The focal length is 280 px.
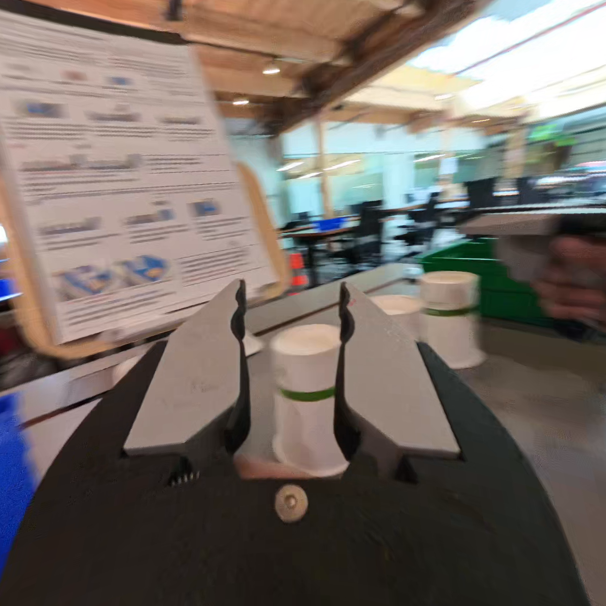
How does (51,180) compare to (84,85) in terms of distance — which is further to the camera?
(84,85)

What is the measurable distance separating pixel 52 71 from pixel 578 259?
24.39 inches

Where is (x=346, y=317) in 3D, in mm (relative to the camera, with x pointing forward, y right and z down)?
(106, 16, 6)

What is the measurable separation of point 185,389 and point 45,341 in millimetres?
333

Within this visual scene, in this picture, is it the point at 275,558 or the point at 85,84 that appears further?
the point at 85,84

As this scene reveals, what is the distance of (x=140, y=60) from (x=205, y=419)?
0.585 metres

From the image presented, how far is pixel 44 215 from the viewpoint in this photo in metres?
0.317

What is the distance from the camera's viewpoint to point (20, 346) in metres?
2.951

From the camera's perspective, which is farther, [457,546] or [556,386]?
[556,386]

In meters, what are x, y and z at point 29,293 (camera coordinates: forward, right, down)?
(0.296, -0.299, -0.010)

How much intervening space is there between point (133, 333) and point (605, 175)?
615.8 centimetres

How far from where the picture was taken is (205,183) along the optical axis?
16.81 inches

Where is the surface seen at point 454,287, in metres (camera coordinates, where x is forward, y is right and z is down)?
(0.340, 0.180, -0.018)

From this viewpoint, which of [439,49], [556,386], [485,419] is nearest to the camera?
[485,419]

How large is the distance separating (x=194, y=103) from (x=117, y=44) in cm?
12.8

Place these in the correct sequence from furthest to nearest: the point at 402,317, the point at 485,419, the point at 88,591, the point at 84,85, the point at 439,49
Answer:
1. the point at 439,49
2. the point at 84,85
3. the point at 402,317
4. the point at 485,419
5. the point at 88,591

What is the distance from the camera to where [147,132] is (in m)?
0.401

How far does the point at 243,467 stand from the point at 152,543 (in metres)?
0.230

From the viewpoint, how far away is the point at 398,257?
4309 millimetres

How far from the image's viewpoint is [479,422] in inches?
2.71

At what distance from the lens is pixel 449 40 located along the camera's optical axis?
391.7 centimetres

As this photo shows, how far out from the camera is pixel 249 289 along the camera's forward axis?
424mm

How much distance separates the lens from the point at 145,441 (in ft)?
0.202
